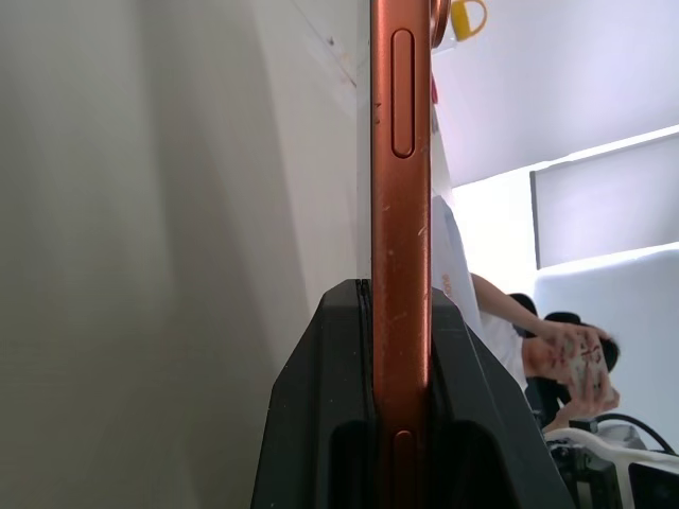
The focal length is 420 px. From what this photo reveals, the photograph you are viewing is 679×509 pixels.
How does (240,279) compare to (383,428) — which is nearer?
(383,428)

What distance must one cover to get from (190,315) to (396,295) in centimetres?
5.9

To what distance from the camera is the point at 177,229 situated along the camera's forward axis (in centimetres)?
10.4

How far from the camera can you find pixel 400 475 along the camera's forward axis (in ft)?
0.204

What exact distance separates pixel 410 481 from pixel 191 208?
0.083 m

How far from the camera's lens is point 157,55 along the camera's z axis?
0.112 meters

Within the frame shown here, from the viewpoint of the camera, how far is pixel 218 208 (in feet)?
0.398

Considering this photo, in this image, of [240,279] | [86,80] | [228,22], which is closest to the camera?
[86,80]

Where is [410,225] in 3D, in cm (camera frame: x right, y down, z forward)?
(1.1, -0.5, 6.4)

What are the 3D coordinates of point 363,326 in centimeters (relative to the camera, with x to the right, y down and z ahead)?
(0.4, 1.2, 7.4)

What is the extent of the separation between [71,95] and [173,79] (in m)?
0.037

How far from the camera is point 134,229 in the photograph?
9.2 cm

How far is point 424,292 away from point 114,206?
0.221 ft

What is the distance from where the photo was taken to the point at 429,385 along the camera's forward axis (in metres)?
0.063

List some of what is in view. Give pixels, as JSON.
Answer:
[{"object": "person", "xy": [558, 355]}]

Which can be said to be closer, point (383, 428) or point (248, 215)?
point (383, 428)

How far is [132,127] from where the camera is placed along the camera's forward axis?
98 mm

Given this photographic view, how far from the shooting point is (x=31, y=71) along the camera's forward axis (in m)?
0.077
